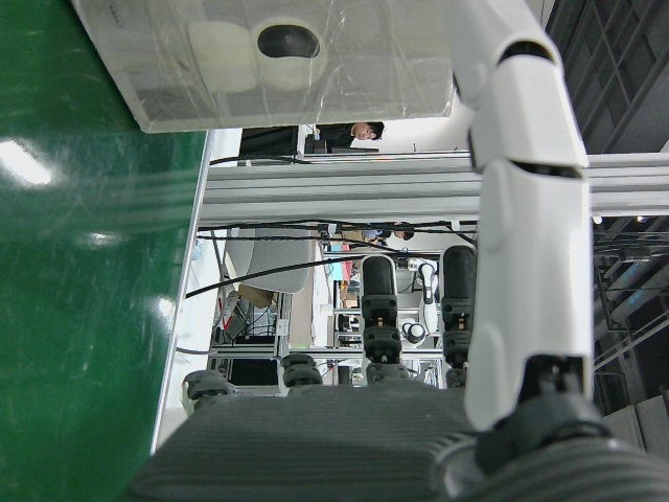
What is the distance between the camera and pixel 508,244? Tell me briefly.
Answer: The camera is 7.4 cm from pixel 508,244.
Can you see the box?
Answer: Yep
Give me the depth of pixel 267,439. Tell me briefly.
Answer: Close to 9.0 cm.
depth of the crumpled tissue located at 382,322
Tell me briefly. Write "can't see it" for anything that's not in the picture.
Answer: can't see it
